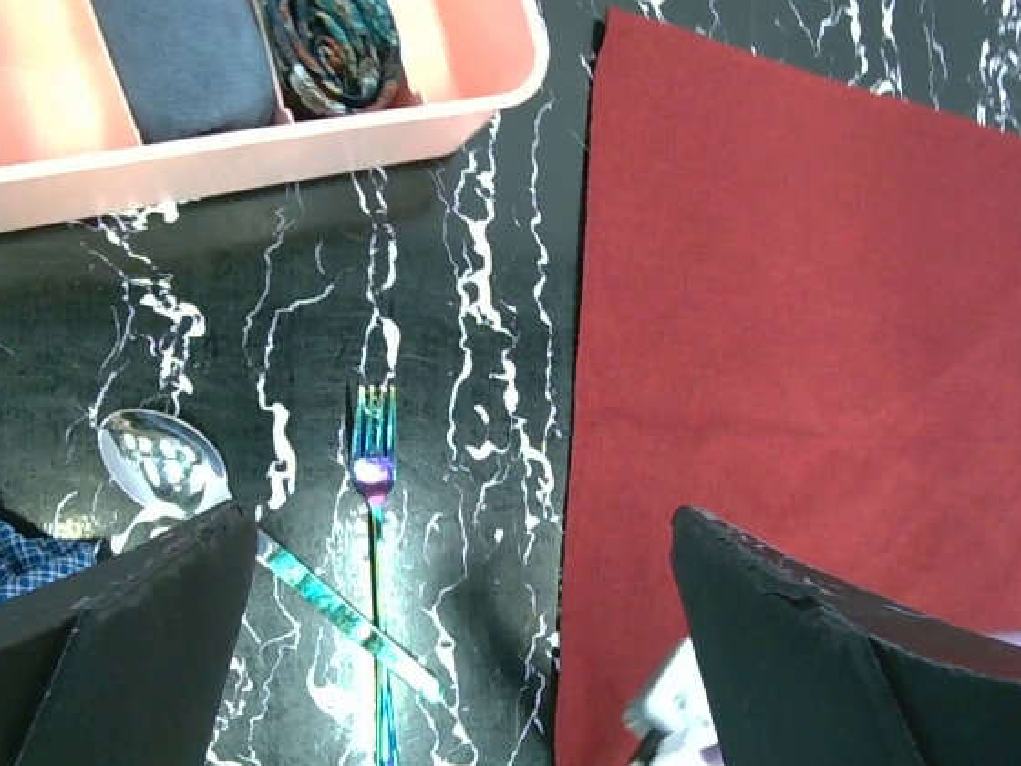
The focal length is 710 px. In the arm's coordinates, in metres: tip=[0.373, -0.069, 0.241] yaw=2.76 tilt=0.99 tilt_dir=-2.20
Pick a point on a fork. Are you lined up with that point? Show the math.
Fork: at (374, 425)
Where the gripper would land if lowered straight down: (312, 496)
Error right in the picture ~ 0.030 m
Error up in the picture ~ 0.037 m
Picture right, in the arm's axes = (cos(yaw), sin(yaw)) = (cos(2.76), sin(2.76)) = (-0.928, 0.372)
Picture up, in the arm's axes = (-sin(yaw), cos(yaw)) = (-0.372, -0.928)
Move = error right * picture right + error up * picture up = 0.030 * (-0.928, 0.372) + 0.037 * (-0.372, -0.928) = (-0.042, -0.023) m
New position = tip + move = (0.373, -0.069) + (-0.042, -0.023) = (0.331, -0.092) m
Distance to move = sqrt((-0.042)**2 + (-0.023)**2) = 0.048 m
Lined up (within 0.02 m)? 0.048 >= 0.02, so no
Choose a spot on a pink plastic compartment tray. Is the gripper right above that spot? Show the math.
Pink plastic compartment tray: at (471, 39)
Where the gripper would land if lowered straight down: (312, 496)
Error right in the picture ~ 0.066 m
Error up in the picture ~ 0.238 m
Picture right, in the arm's axes = (cos(yaw), sin(yaw)) = (cos(2.76), sin(2.76)) = (-0.928, 0.372)
Picture up, in the arm's axes = (-sin(yaw), cos(yaw)) = (-0.372, -0.928)
Move = error right * picture right + error up * picture up = 0.066 * (-0.928, 0.372) + 0.238 * (-0.372, -0.928) = (-0.150, -0.196) m
New position = tip + move = (0.373, -0.069) + (-0.150, -0.196) = (0.223, -0.265) m
Distance to move = sqrt((-0.150)**2 + (-0.196)**2) = 0.247 m
Lined up (within 0.02 m)? 0.247 >= 0.02, so no
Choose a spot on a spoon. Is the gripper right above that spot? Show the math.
Spoon: at (168, 467)
Where the gripper would land if lowered straight down: (312, 496)
Error right in the picture ~ -0.068 m
Error up in the picture ~ 0.013 m
Picture right, in the arm's axes = (cos(yaw), sin(yaw)) = (cos(2.76), sin(2.76)) = (-0.928, 0.372)
Picture up, in the arm's axes = (-sin(yaw), cos(yaw)) = (-0.372, -0.928)
Move = error right * picture right + error up * picture up = -0.068 * (-0.928, 0.372) + 0.013 * (-0.372, -0.928) = (0.058, -0.037) m
New position = tip + move = (0.373, -0.069) + (0.058, -0.037) = (0.431, -0.106) m
Distance to move = sqrt(0.058**2 + (-0.037)**2) = 0.069 m
Lined up (within 0.02 m)? 0.069 >= 0.02, so no
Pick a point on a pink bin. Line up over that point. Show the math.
Pink bin: at (86, 166)
Where the gripper would land if lowered straight down: (312, 496)
Error right in the picture ~ -0.098 m
Error up in the picture ~ 0.121 m
Picture right, in the arm's axes = (cos(yaw), sin(yaw)) = (cos(2.76), sin(2.76)) = (-0.928, 0.372)
Picture up, in the arm's axes = (-sin(yaw), cos(yaw)) = (-0.372, -0.928)
Move = error right * picture right + error up * picture up = -0.098 * (-0.928, 0.372) + 0.121 * (-0.372, -0.928) = (0.046, -0.149) m
New position = tip + move = (0.373, -0.069) + (0.046, -0.149) = (0.419, -0.218) m
Distance to move = sqrt(0.046**2 + (-0.149)**2) = 0.156 m
Lined up before the move (within 0.02 m)? 0.156 >= 0.02, so no
